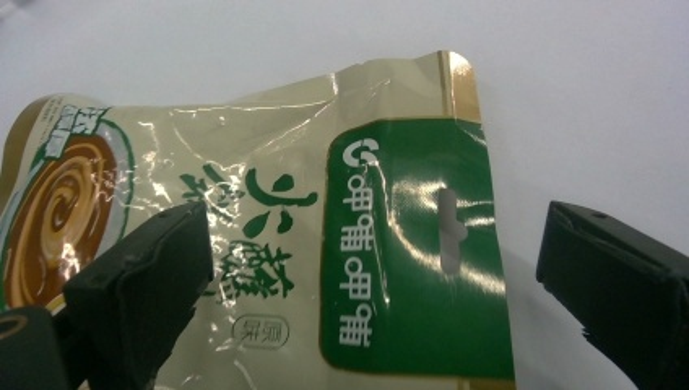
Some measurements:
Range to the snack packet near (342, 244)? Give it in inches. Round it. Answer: 4 in
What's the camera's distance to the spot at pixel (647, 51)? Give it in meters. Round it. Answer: 0.15 m
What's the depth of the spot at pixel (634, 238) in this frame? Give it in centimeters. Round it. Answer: 7 cm
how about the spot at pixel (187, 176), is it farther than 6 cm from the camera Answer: yes
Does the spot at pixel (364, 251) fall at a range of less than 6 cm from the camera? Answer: no
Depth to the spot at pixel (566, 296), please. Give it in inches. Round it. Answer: 3 in
